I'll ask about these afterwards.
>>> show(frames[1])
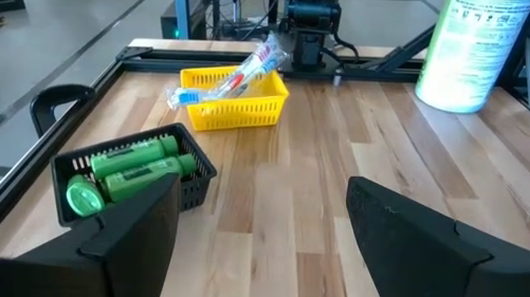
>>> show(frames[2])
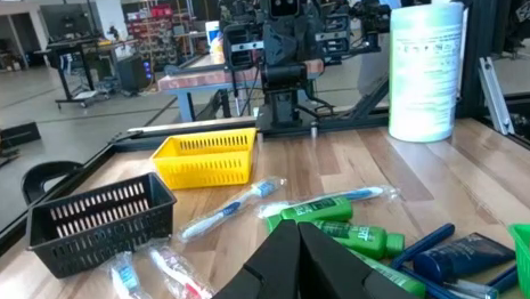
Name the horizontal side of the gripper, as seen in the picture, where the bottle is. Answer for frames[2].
right
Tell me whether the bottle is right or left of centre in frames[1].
left
